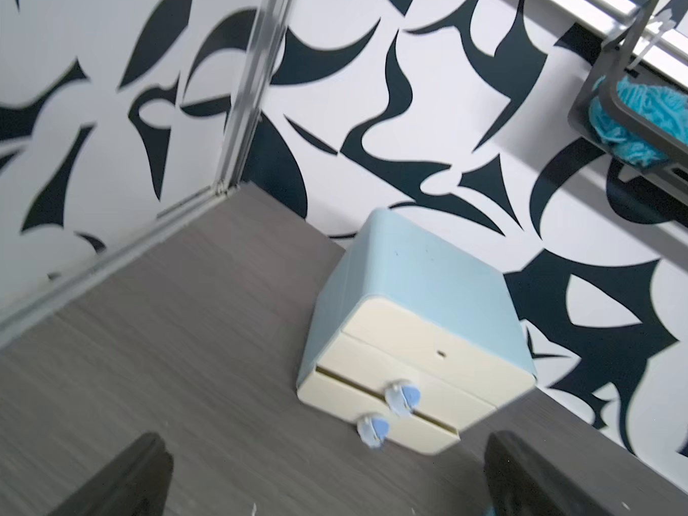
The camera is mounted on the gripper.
From the viewpoint of this photo, pixel (x=19, y=448) is 225 mm away.
Of pixel (x=413, y=439) and pixel (x=413, y=382), the more distant from the viewpoint is pixel (x=413, y=439).
The camera sees pixel (x=249, y=512) at a depth of 270 mm.
In camera coordinates, pixel (x=222, y=155) has a depth of 517 mm.
The camera sees pixel (x=68, y=298) at a depth of 311 mm.
distance from pixel (x=22, y=482) to pixel (x=19, y=448) is roughly 23 mm
